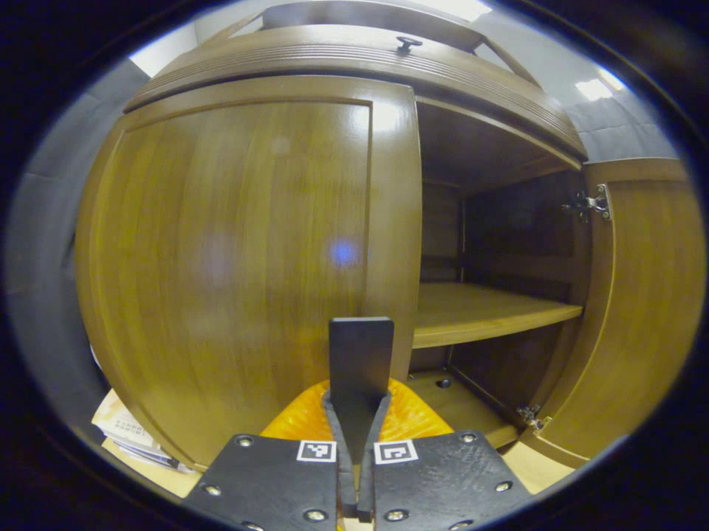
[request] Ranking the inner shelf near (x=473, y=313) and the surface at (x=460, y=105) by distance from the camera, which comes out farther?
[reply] The inner shelf near (x=473, y=313)
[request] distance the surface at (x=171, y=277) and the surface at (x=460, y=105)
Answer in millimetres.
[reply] 291 millimetres
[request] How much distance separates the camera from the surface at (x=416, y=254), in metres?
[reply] 0.15 metres
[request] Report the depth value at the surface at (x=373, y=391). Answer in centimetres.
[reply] 11 centimetres
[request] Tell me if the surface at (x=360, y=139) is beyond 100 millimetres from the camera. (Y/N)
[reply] Y
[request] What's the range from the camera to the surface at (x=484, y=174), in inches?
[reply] 14 inches
